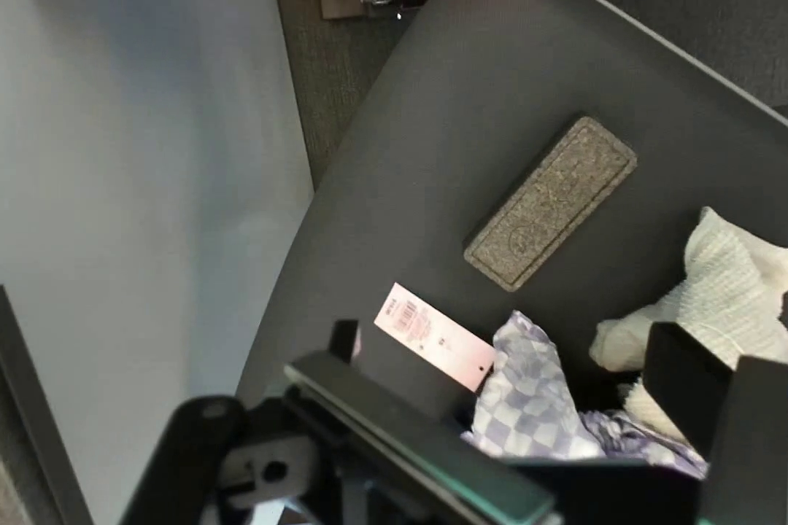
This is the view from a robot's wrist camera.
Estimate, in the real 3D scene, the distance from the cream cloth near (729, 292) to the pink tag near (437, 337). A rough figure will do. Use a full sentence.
The direct distance between the cream cloth near (729, 292) and the pink tag works out to 8 in.
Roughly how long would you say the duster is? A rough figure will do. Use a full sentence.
End to end, the duster spans about 5 in.
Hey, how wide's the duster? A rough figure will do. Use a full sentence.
The duster measures 2 in across.
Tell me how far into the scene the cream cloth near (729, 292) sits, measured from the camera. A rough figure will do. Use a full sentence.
The distance from the camera to the cream cloth near (729, 292) is 13 in.
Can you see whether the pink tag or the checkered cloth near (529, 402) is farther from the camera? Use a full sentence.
Seen from the camera, of the pink tag and the checkered cloth near (529, 402) the further one is the pink tag.
